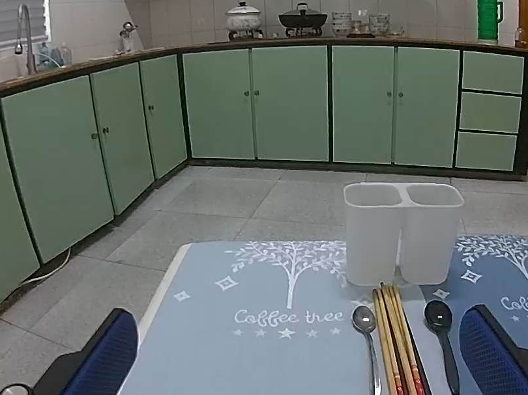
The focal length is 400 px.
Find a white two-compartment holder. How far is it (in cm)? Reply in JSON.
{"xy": [416, 217], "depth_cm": 47.5}
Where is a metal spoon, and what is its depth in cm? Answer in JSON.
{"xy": [365, 320], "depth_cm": 45.1}
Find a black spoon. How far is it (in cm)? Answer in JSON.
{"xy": [437, 314], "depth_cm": 44.1}
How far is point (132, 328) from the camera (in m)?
0.11
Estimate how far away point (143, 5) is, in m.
2.66
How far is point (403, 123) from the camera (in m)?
2.19
